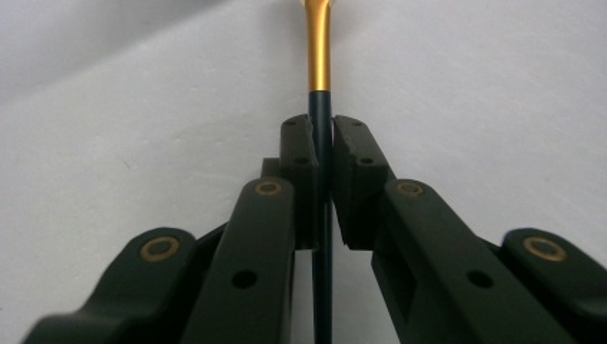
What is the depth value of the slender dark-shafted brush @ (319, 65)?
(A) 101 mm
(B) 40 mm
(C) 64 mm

A

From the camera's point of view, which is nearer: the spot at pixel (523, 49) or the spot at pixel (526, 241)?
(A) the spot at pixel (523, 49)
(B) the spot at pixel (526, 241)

B

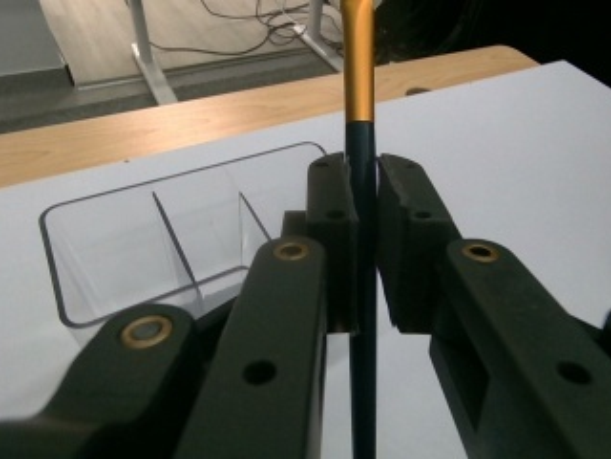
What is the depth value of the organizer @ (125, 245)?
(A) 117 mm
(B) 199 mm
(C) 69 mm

B

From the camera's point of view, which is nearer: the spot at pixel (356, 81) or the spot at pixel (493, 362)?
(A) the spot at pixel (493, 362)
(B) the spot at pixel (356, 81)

A

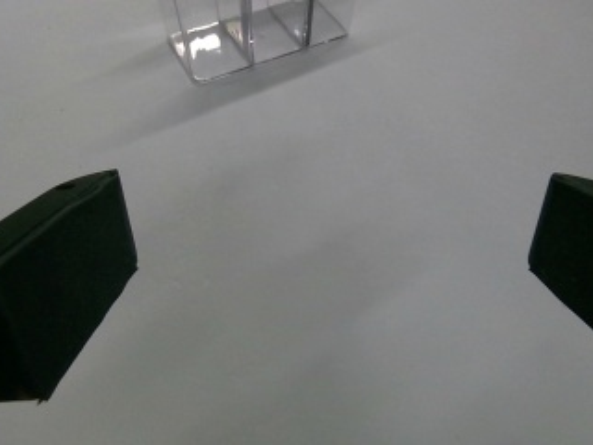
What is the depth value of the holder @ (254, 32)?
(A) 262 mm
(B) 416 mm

A

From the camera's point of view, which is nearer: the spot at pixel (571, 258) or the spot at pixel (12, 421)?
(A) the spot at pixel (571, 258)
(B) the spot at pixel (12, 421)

A

